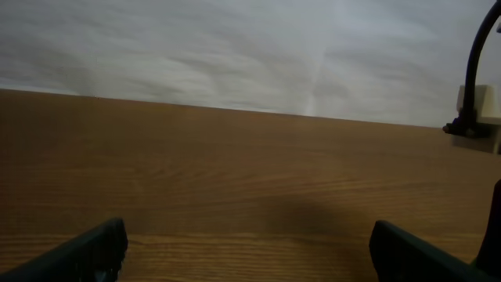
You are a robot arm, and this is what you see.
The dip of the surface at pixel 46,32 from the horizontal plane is 90 deg.
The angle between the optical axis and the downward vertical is 61 deg.
